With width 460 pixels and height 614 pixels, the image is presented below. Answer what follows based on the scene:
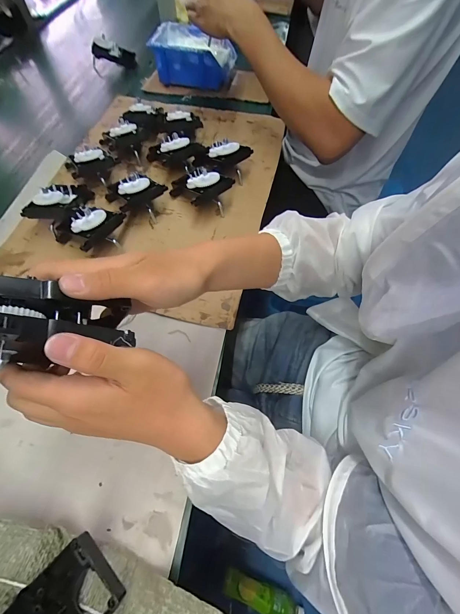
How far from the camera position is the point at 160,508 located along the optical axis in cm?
28.8

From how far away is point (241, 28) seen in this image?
1.546ft

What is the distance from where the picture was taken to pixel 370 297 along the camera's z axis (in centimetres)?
29.2

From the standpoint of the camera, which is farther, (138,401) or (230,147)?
(230,147)

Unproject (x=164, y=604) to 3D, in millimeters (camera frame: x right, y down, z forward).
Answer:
(-54, 245, 235)

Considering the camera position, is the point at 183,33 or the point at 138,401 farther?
the point at 183,33

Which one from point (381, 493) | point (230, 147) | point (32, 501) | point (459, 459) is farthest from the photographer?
point (230, 147)

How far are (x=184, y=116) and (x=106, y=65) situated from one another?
17.82 inches

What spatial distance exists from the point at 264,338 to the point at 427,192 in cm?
32.0

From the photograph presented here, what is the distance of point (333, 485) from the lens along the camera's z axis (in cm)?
28.2

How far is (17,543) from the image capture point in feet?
0.826

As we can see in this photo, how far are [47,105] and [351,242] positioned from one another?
1332 mm

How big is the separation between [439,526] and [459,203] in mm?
216

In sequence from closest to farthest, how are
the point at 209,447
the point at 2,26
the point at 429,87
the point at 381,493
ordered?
the point at 209,447, the point at 381,493, the point at 429,87, the point at 2,26

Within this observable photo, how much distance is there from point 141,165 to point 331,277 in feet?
1.391

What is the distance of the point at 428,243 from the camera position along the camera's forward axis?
22.5cm

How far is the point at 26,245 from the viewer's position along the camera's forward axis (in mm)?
455

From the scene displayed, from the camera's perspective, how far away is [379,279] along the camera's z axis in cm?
27.5

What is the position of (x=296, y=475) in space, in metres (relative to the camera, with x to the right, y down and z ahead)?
(0.069, 0.173, 0.294)

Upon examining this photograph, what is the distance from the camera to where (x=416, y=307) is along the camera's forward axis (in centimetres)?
22.9

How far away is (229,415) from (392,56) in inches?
20.10

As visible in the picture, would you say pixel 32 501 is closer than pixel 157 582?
No

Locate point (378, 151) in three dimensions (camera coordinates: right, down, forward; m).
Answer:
(0.313, -0.327, 0.603)
